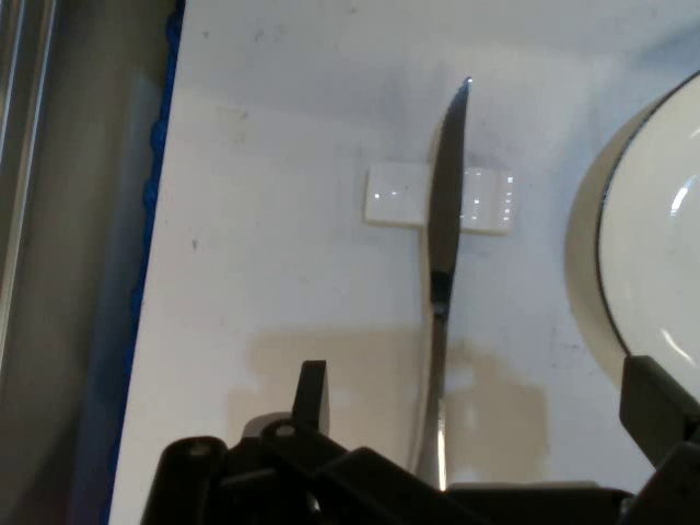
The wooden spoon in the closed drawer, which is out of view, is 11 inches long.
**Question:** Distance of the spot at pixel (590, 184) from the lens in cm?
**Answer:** 33.1

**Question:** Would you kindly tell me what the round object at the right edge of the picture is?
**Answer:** A white plate or shallow dish

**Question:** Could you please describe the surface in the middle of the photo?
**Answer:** It is a flat white surface with a few small marks and scuffs on it.

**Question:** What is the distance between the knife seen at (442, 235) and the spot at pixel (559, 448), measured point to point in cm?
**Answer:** 12.1

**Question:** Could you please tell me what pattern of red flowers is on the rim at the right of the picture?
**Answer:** There are no red flowers on that rim, which is plain with a thin dark edge.

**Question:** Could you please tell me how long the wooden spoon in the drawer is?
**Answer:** The wooden spoon in the drawer is 11 inches long.

